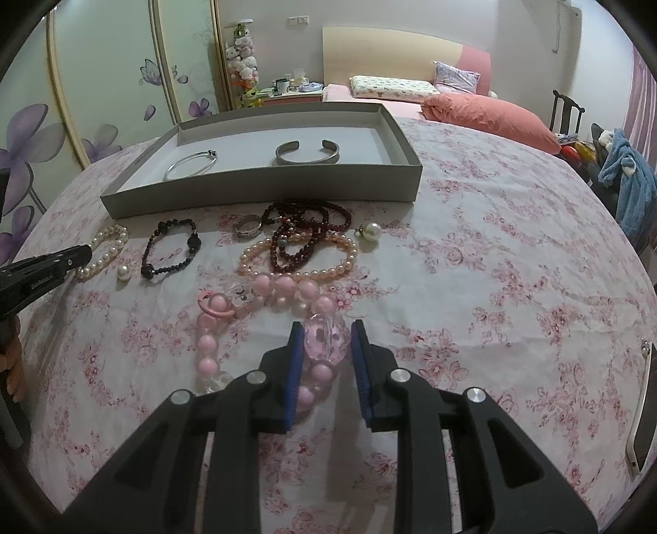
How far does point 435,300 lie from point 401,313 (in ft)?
0.079

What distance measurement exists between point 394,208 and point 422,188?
47mm

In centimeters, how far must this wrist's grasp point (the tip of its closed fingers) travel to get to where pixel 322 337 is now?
0.7

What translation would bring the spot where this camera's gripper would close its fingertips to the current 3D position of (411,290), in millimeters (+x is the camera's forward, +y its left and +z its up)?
(17, -50, 23)

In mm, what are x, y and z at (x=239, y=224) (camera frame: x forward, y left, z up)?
(186, 68, 34)

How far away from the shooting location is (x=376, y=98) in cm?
142.6

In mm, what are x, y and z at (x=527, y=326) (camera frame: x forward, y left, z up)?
(122, -130, -38)

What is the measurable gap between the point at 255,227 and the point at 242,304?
6.8cm

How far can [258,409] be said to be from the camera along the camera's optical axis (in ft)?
0.212

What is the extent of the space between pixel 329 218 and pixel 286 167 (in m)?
0.050

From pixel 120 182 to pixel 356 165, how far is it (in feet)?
0.911

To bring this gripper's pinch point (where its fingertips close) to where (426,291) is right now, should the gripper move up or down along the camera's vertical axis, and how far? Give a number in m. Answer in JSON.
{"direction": "up", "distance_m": 0.022}

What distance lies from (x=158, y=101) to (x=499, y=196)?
1671 mm

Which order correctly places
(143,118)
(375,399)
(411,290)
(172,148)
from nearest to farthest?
(375,399) < (411,290) < (172,148) < (143,118)

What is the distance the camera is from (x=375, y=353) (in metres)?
0.091

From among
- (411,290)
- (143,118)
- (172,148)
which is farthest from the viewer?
(143,118)

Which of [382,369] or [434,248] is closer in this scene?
[382,369]

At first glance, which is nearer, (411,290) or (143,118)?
(411,290)

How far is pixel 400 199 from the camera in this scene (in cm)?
19.7

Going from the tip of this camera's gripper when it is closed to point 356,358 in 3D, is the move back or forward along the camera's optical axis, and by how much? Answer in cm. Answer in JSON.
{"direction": "back", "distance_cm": 3.4}

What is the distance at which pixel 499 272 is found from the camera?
150 mm

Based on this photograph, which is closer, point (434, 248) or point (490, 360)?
point (490, 360)

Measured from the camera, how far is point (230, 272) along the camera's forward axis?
0.158 metres

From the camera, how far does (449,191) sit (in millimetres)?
213

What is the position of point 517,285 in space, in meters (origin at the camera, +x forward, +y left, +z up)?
(0.143, -0.136, -0.012)

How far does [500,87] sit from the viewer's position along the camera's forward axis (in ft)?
4.900

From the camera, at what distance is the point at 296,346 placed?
0.326 ft
